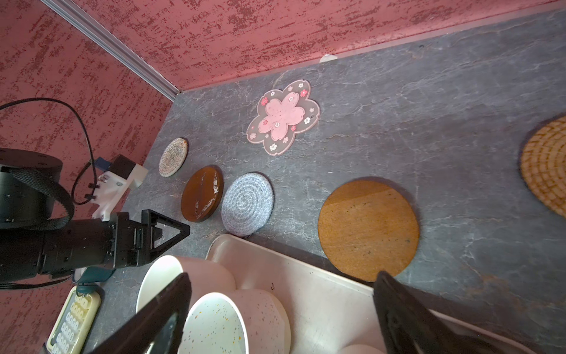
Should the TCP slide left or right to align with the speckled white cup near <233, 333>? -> Left
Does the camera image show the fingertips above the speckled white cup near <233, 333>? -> Yes
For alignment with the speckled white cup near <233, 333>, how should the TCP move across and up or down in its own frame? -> Left 6.0 centimetres; down 19.8 centimetres
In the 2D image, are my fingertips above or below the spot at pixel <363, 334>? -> Above
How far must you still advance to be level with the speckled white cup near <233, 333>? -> 7.9 centimetres
